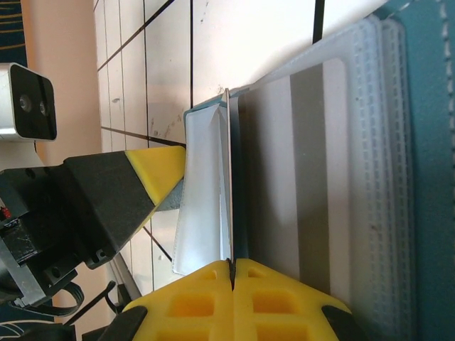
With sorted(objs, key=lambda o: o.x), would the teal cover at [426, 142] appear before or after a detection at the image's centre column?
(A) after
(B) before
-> A
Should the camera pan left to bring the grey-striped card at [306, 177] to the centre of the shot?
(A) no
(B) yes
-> A
